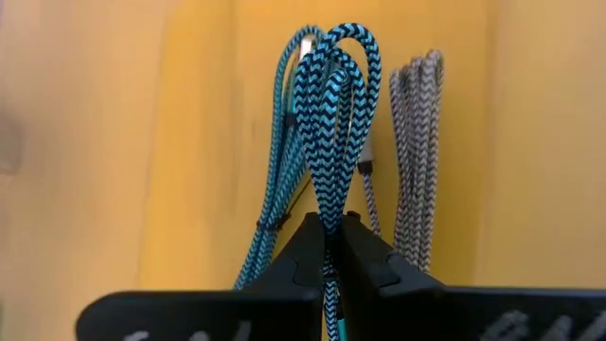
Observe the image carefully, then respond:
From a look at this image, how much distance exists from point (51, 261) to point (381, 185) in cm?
20.5

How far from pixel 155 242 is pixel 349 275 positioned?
0.406 ft

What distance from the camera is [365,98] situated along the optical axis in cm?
9.1

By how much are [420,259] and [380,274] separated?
0.185ft

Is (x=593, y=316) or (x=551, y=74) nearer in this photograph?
(x=593, y=316)

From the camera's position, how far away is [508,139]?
0.119 m

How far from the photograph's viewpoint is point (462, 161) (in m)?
0.122

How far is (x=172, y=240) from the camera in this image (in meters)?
0.162

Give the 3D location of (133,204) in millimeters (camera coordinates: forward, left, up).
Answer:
(171, 93, -18)

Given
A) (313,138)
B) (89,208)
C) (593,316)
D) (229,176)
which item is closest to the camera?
(593,316)

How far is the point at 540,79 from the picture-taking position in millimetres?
117

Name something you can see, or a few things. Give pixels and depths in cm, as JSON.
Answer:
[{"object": "yellow tray", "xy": [190, 142], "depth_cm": 16.1}]

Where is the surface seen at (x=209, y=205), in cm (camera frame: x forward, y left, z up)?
(15.6, 4.6, -1.6)

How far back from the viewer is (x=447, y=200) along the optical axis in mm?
122

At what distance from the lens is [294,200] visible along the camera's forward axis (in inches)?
5.51

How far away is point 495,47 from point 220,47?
4.95 inches

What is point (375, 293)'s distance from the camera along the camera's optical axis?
63 millimetres

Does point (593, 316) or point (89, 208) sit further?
point (89, 208)
